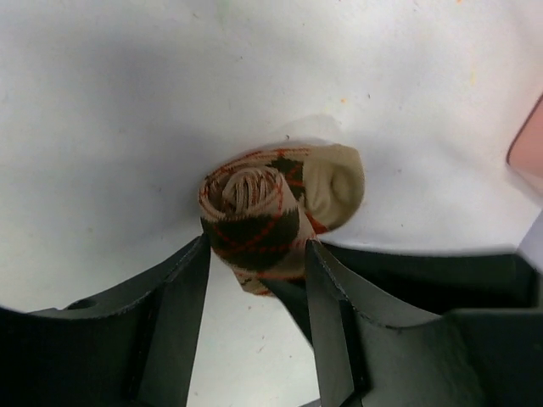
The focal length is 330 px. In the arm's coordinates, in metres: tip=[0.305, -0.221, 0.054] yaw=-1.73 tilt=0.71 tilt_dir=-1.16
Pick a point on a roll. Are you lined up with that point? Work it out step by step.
Roll: pixel (254, 216)
Spot straight below the gripper: (211, 204)
Error right in the image ≈ 0.000 m
Error up in the image ≈ 0.014 m, ignoring height (the point only appears below the landing spot because of the viewpoint)
Image right, in the arm's axes = (cos(yaw), sin(yaw)) = (cos(-1.73), sin(-1.73)) = (-0.159, -0.987)
Image up, in the arm's axes = (-sin(yaw), cos(yaw)) = (0.987, -0.159)
Move = error right × image right + error up × image up = 0.000 × (-0.159, -0.987) + 0.014 × (0.987, -0.159) = (0.014, -0.002) m
Target = tip + move = (0.305, -0.221) + (0.014, -0.002) = (0.319, -0.223) m
Length of the move = √(0.014² + (-0.002)²) = 0.014 m
Lined up (within 0.02 m)? 0.014 < 0.02, so yes
